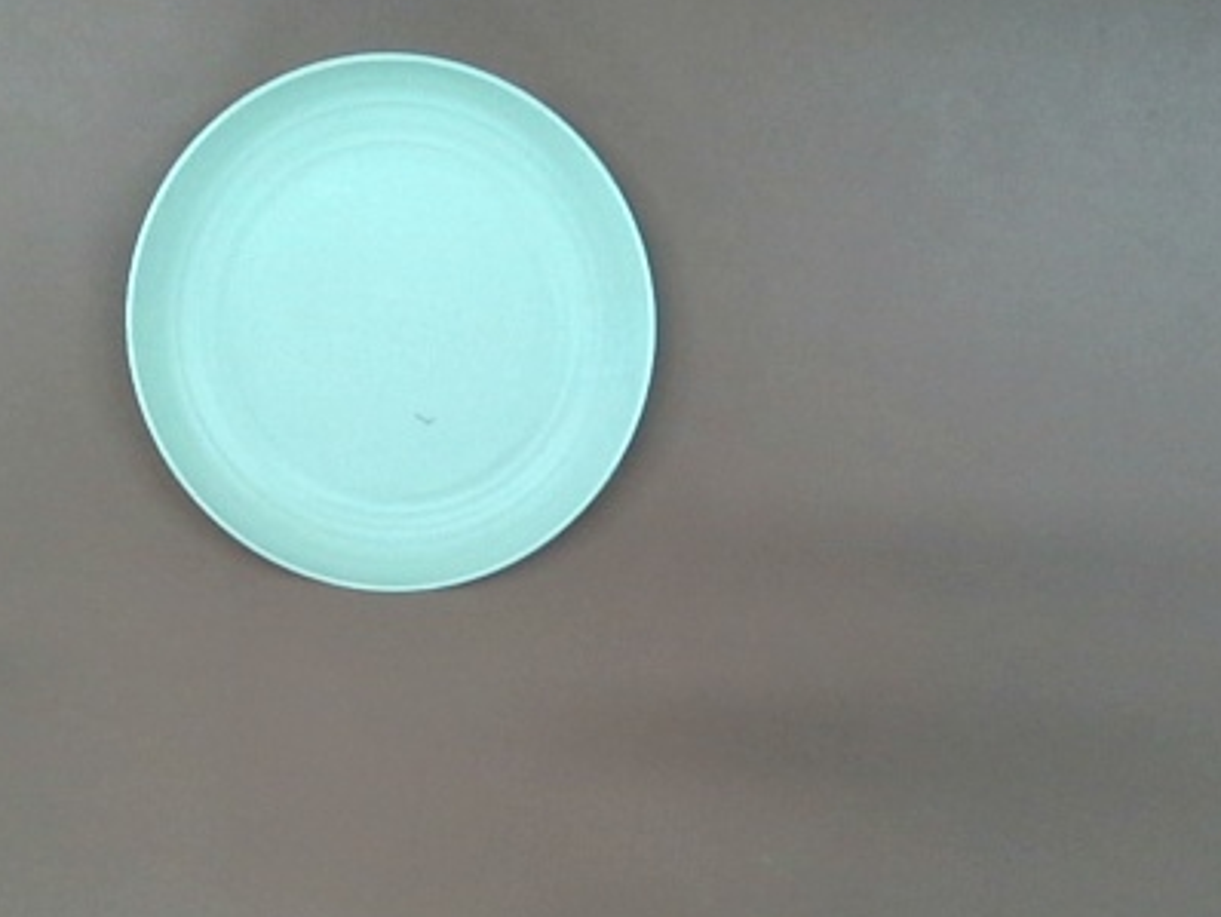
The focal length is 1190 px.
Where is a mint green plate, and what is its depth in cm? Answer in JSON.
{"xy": [391, 323], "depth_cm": 52.1}
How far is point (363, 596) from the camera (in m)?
0.558
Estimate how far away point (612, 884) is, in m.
0.595
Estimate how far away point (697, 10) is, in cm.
49.2
